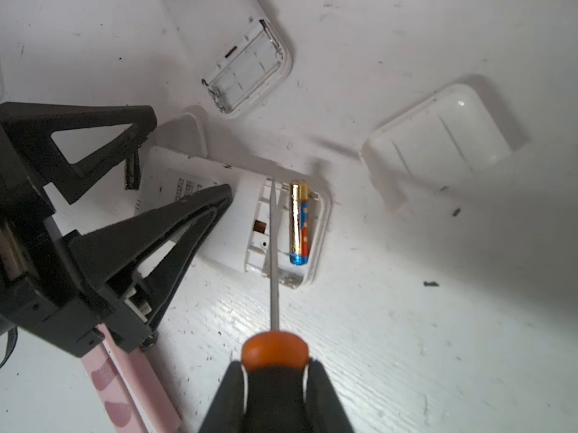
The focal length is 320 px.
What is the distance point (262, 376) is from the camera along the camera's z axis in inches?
3.12

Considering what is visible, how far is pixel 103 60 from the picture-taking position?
0.245 metres

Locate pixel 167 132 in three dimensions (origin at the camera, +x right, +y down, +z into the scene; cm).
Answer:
(-8.7, -5.6, 21.8)

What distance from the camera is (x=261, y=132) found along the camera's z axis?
18.9 cm

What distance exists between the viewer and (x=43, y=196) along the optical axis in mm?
140

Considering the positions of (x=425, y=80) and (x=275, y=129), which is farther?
(x=275, y=129)

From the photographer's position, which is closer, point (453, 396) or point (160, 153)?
point (453, 396)

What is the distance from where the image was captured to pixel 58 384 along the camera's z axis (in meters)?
0.270

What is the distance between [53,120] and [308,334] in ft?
0.586

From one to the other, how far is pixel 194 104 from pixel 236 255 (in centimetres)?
10.3

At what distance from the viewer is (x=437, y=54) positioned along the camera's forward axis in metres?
0.151

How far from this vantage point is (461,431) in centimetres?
15.2

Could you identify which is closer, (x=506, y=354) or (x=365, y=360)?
(x=506, y=354)

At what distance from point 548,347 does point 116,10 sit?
13.20 inches

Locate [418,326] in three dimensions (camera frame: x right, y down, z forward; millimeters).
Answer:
(61, 49, 158)

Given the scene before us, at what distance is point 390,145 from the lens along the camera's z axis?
0.156 meters

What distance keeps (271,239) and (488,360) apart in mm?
108

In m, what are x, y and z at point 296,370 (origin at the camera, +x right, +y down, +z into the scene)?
(0.002, 0.036, 0.082)

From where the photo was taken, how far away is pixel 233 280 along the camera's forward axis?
198 millimetres

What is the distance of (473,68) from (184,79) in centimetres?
17.3

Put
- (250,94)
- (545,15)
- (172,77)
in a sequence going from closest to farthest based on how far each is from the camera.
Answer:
(545,15) < (250,94) < (172,77)

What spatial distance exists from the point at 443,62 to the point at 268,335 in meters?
0.142

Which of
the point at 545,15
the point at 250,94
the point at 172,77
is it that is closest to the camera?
the point at 545,15
